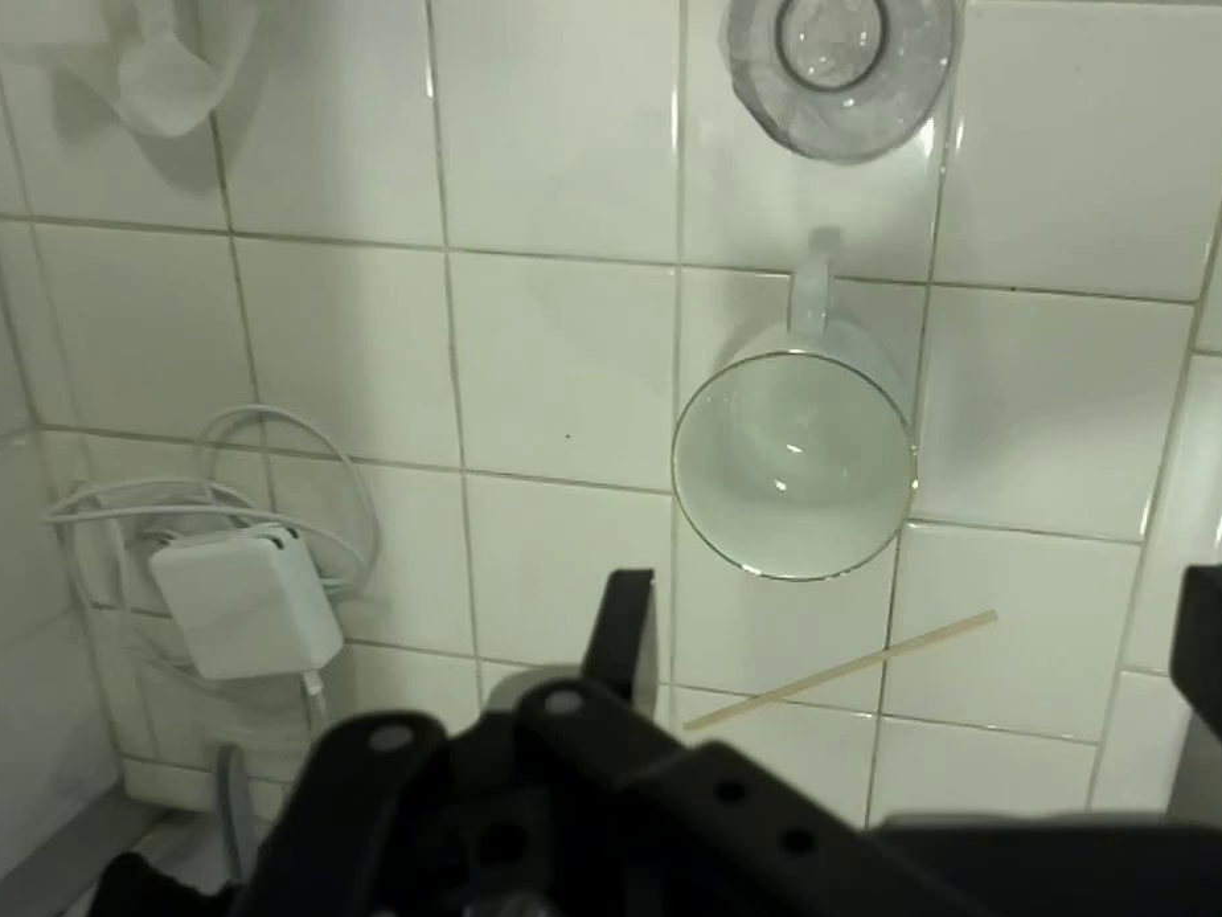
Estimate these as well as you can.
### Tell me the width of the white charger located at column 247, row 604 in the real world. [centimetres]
About 8.1 centimeters

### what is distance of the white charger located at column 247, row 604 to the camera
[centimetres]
About 50.5 centimeters

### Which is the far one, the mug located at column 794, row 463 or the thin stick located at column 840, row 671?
The thin stick

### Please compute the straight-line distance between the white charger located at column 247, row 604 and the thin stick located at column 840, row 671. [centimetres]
About 30.9 centimeters

